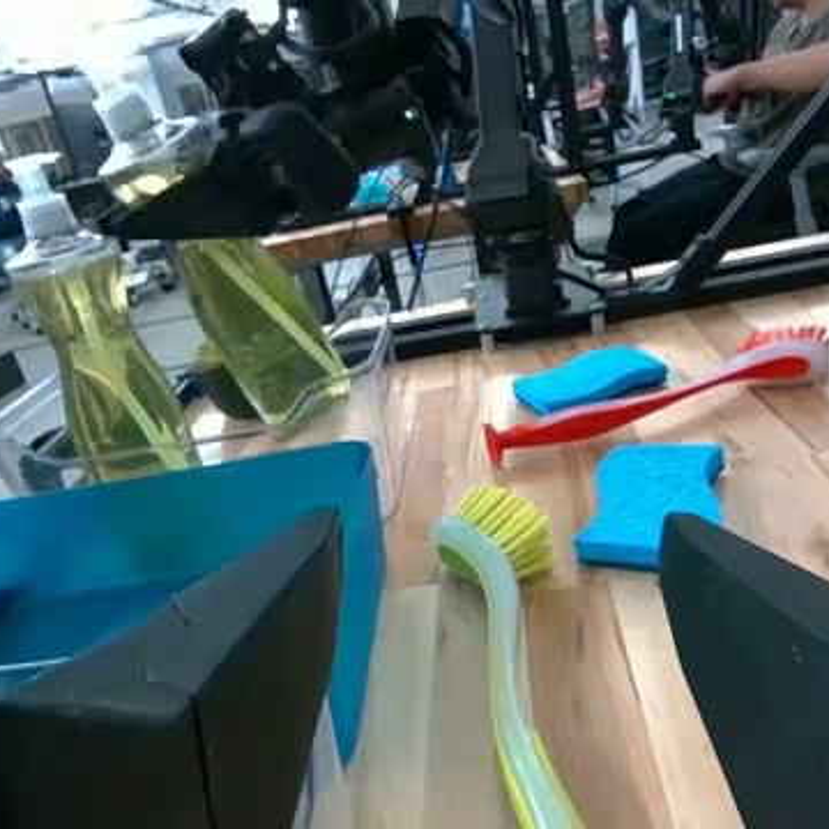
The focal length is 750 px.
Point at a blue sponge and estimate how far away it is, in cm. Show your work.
Position in the image: (655, 480)
Edge pixels: (599, 507), (719, 507)
Span in the image = 719 − 599 = 120 px
True span ≈ 6.4 cm
Distance = focal length × true span / span in the image = 750 × 6.4 / 120 = 40.0 cm
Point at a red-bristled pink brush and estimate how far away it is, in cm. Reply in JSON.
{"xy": [781, 358], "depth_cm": 53.9}
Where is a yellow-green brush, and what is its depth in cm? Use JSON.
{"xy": [491, 540], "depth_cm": 38.2}
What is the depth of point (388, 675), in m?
0.345
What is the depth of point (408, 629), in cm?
38.1
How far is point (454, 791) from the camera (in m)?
0.275
